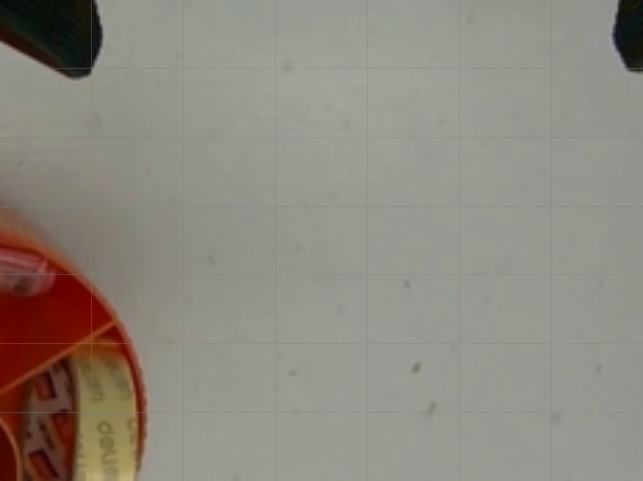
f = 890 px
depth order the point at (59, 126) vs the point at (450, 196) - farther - the point at (450, 196)
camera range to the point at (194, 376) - 415mm
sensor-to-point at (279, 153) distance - 408mm
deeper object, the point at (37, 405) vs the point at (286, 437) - the point at (286, 437)
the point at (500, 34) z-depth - 446mm
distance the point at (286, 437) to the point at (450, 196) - 146mm
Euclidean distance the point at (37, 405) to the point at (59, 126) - 120mm
